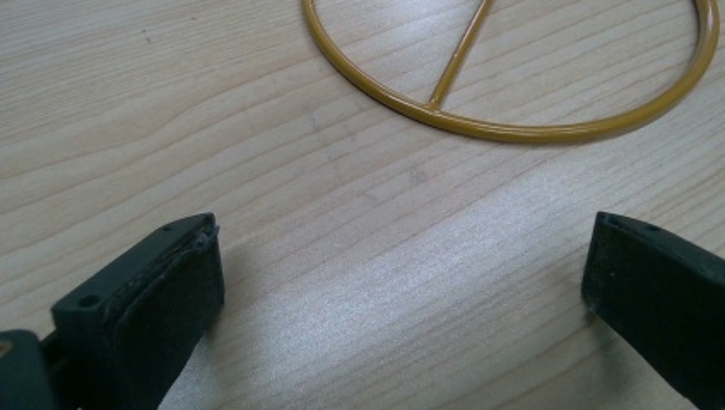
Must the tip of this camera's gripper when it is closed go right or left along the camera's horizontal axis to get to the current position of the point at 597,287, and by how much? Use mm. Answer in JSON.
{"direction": "right", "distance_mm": 50}

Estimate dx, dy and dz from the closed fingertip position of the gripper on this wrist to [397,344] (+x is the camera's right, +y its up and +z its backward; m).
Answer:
(0.002, -0.038, -0.009)

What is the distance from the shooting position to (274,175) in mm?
149

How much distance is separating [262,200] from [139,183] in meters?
0.051

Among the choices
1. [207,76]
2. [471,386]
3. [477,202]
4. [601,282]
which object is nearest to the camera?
[601,282]

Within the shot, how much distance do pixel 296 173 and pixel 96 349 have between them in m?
0.099

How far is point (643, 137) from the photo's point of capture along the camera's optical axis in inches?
6.05

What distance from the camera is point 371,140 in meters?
0.155

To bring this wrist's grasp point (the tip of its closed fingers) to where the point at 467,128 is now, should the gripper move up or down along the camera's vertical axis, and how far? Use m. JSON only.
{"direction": "up", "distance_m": 0.039}

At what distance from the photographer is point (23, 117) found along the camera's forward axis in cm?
16.3

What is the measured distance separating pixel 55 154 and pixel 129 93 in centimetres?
4.0

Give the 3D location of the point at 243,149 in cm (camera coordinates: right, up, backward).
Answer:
(-4.9, 2.3, -15.4)

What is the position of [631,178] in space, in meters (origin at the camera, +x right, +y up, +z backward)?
(0.107, 0.011, -0.146)

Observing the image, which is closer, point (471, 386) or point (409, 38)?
point (471, 386)

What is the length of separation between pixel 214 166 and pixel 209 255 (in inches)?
2.83

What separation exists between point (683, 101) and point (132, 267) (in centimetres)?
21.2

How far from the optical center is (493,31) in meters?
0.179

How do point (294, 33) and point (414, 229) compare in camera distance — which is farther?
point (294, 33)

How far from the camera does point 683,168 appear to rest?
0.484ft

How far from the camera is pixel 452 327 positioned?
0.125m

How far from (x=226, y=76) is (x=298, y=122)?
44 millimetres

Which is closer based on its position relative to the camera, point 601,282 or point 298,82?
point 601,282

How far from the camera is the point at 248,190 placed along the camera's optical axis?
0.480ft

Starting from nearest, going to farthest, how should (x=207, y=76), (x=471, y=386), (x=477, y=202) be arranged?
(x=471, y=386) → (x=477, y=202) → (x=207, y=76)

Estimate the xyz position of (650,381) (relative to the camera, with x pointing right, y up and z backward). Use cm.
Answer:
(7.8, -4.8, -10.0)

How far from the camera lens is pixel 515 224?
13.9cm

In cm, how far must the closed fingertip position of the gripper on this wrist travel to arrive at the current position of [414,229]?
2.7
